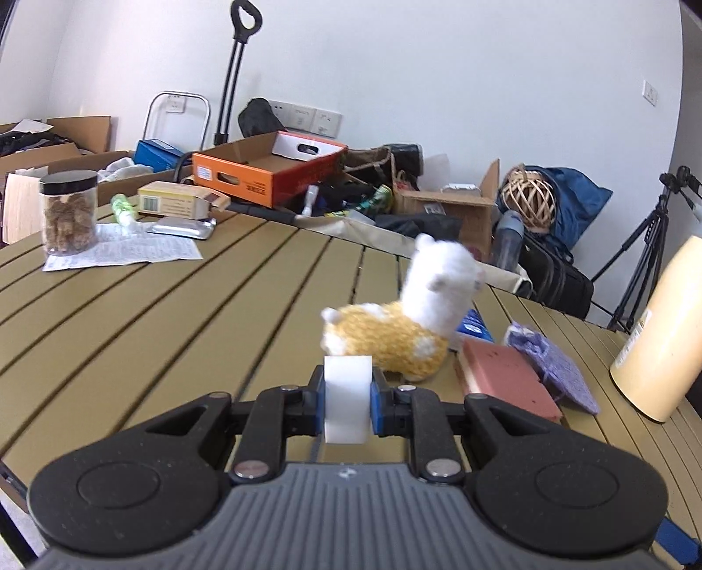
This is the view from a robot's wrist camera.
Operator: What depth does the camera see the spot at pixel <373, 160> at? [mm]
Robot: The spot at pixel <373, 160> sits about 936 mm away.
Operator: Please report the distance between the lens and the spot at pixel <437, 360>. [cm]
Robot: Approximately 25.6 cm.
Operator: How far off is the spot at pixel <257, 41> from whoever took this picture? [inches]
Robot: I'd say 34.1 in.
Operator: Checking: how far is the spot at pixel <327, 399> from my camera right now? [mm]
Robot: About 123 mm.
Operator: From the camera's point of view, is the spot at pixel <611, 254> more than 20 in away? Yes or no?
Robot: Yes.
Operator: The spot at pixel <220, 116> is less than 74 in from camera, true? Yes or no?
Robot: Yes.
